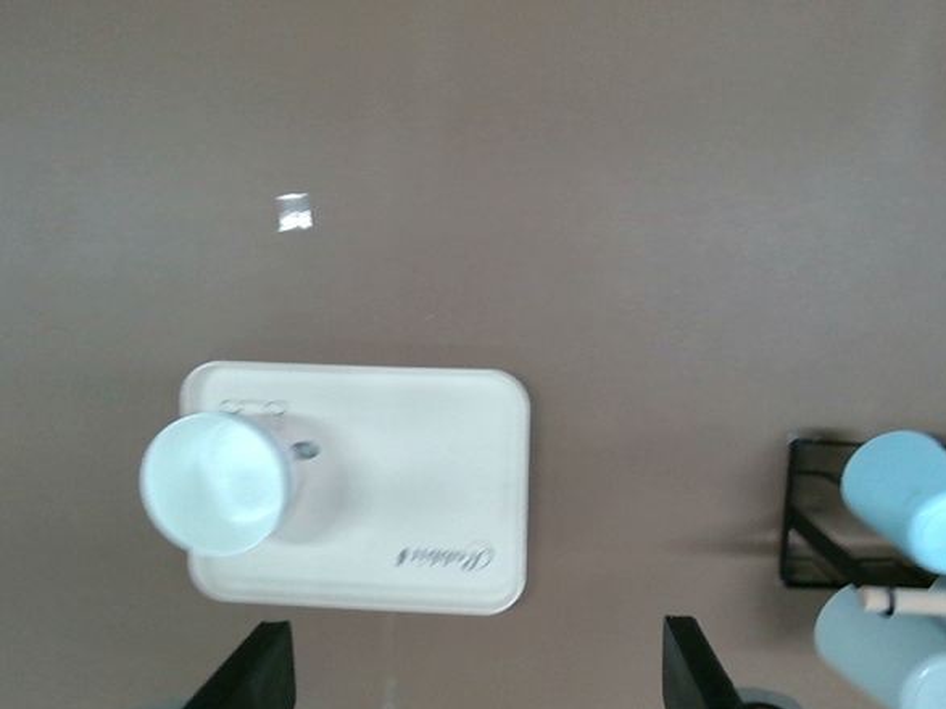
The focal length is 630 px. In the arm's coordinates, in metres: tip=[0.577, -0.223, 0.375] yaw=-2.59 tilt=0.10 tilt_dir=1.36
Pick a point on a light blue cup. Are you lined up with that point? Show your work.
Light blue cup: pixel (908, 487)
Spot straight below the gripper: (539, 395)
Gap right in the picture ≈ 0.241 m
Gap up in the picture ≈ -0.038 m
Picture right, in the arm's axes = (cos(yaw), sin(yaw)) = (cos(-2.59), sin(-2.59)) = (-0.852, -0.524)
Picture up, in the arm's axes = (-sin(yaw), cos(yaw)) = (0.524, -0.852)
Move = gap right × picture right + gap up × picture up = 0.241 × (-0.852, -0.524) + (-0.038) × (0.524, -0.852) = (-0.225, -0.094) m
Target = tip + move = (0.577, -0.223) + (-0.225, -0.094) = (0.352, -0.317) m
Distance to move = √((-0.225)² + (-0.094)²) = 0.244 m
Lined up (within 0.02 m)? 0.244 ≥ 0.02, so no
